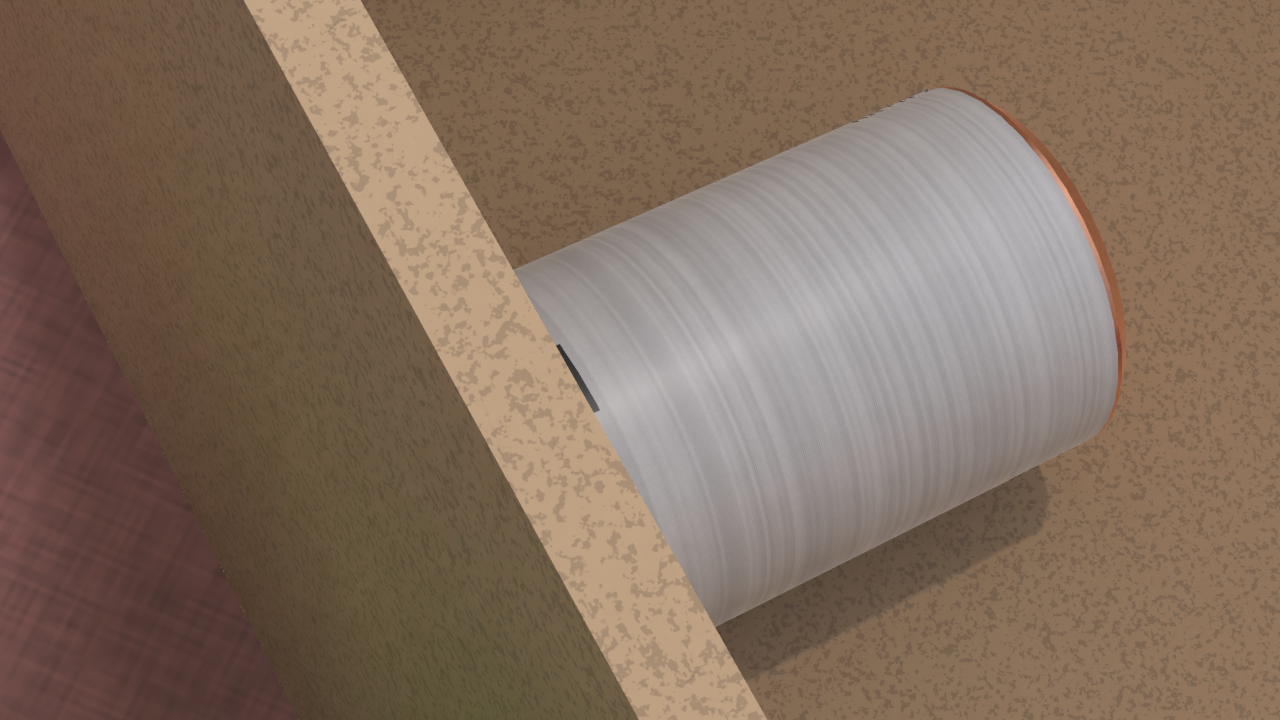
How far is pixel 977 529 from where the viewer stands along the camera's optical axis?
50.4 cm

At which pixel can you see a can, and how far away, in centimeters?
[841, 340], 43.4 centimeters

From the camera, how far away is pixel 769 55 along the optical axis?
21.22 inches

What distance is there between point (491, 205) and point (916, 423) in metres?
0.12

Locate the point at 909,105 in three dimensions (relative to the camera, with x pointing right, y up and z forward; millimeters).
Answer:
(50, 48, 471)

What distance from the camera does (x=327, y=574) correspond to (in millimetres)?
380

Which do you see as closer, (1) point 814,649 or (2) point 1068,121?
(1) point 814,649

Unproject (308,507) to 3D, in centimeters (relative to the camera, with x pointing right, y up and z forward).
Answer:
(-4.9, -2.2, 37.1)

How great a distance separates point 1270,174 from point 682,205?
158 millimetres

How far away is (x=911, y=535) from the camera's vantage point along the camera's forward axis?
0.50 m

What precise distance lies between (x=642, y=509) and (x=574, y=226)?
0.26 m

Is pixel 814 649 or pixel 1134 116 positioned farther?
pixel 1134 116

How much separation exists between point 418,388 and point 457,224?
20 mm

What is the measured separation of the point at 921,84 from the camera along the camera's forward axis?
21.33 inches

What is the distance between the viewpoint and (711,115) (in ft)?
1.74

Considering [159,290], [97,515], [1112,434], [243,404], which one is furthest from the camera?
[1112,434]

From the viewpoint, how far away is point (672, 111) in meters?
0.53

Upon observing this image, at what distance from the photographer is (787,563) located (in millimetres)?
443
